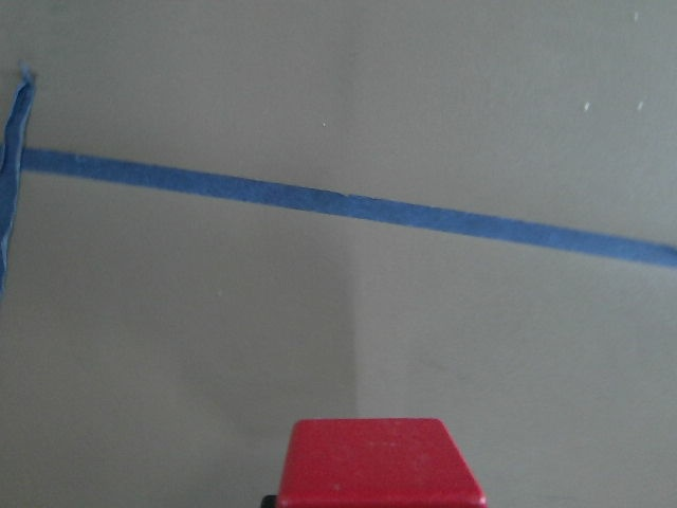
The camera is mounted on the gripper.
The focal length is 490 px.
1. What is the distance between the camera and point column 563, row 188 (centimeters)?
Estimated at 22.3 centimetres.
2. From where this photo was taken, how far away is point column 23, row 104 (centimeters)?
20.4 centimetres.
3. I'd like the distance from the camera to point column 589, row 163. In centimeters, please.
Maybe 22.4 centimetres.
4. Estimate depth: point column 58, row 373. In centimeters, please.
20.4 centimetres, roughly.
